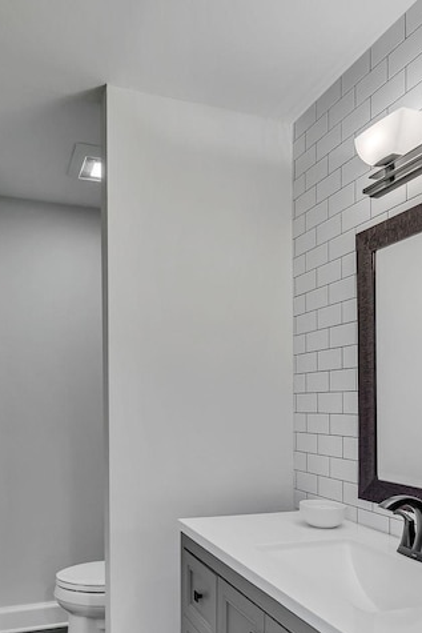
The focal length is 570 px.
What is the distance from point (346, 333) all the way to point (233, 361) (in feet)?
1.53

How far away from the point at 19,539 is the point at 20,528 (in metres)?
0.06

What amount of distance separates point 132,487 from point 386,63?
165 centimetres

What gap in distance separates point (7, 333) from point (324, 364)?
75.3 inches

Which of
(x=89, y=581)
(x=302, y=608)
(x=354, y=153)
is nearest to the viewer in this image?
(x=302, y=608)

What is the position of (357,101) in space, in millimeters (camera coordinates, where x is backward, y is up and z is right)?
(-2104, 717, 494)

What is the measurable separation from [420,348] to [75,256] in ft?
7.48

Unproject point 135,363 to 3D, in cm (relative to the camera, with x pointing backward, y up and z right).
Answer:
(-210, -18, -29)

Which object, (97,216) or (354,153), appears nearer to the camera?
(354,153)

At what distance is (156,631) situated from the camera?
1997mm

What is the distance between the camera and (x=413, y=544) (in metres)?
1.47

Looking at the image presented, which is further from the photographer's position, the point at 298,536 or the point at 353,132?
the point at 353,132

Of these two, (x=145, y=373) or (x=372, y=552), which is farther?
(x=145, y=373)

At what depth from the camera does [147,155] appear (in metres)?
2.23

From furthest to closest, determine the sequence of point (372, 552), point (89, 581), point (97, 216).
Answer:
point (97, 216) > point (89, 581) > point (372, 552)

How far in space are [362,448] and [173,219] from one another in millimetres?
1099

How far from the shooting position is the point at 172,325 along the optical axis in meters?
2.18

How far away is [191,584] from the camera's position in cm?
175

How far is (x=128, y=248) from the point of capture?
2.15m

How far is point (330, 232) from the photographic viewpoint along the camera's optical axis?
2191 millimetres

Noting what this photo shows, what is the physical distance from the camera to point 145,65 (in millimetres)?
2111

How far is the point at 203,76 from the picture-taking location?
7.22 ft

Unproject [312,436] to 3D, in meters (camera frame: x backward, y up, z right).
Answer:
(-2.21, -0.48, 0.39)
